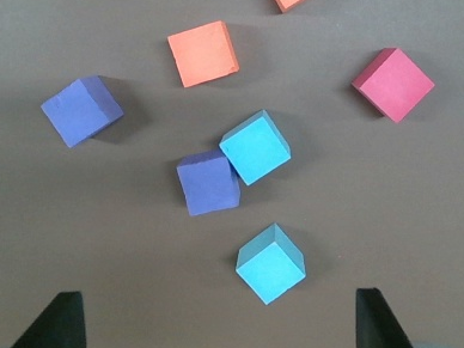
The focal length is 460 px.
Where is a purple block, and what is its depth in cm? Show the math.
Location: (207, 174)
Endpoints: (202, 154), (216, 209)
Span in the image = sqrt((216 - 202)**2 + (209 - 154)**2) = 57 px
Real span ~ 6.7 cm
Depth = focal length * real span / span in the image = 460 * 6.7 / 57 = 54.1 cm
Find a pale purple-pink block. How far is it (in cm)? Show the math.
Location: (390, 83)
Endpoints: (373, 105), (413, 62)
Span in the image = sqrt((413 - 373)**2 + (105 - 62)**2) = 59 px
Real span ~ 6.2 cm
Depth = focal length * real span / span in the image = 460 * 6.2 / 59 = 48.3 cm
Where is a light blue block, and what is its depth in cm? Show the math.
Location: (270, 263)
Endpoints: (252, 239), (288, 288)
Span in the image = sqrt((288 - 252)**2 + (288 - 239)**2) = 61 px
Real span ~ 7.5 cm
Depth = focal length * real span / span in the image = 460 * 7.5 / 61 = 56.6 cm
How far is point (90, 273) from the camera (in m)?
0.624
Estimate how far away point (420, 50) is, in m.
0.554
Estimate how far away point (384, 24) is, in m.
0.551
